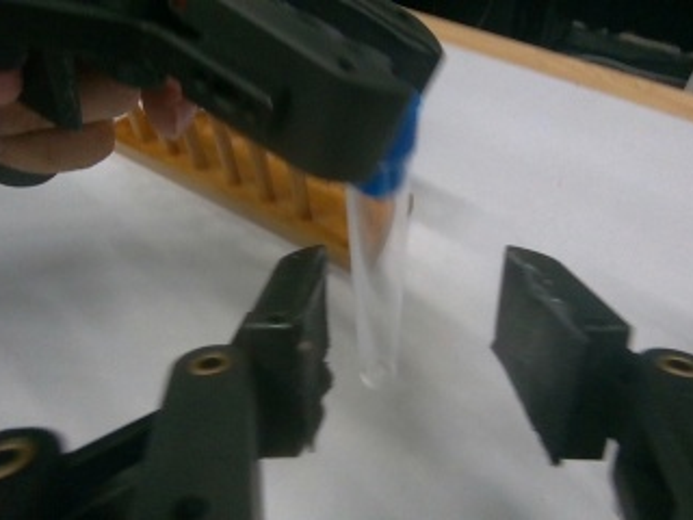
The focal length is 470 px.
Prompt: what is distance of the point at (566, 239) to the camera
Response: From the viewpoint of this photo, the point at (566, 239) is 28.7 cm away.

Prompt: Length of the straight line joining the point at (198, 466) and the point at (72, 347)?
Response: Between the point at (198, 466) and the point at (72, 347), the distance is 23.2 cm.

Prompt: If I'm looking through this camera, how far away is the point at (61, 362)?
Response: The estimated depth of the point at (61, 362) from the camera is 24.1 cm.

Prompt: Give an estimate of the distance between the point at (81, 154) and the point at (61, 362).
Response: The point at (81, 154) and the point at (61, 362) sit about 13.8 cm from each other.

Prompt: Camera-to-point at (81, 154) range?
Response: The distance from the camera to the point at (81, 154) is 15.0 cm.

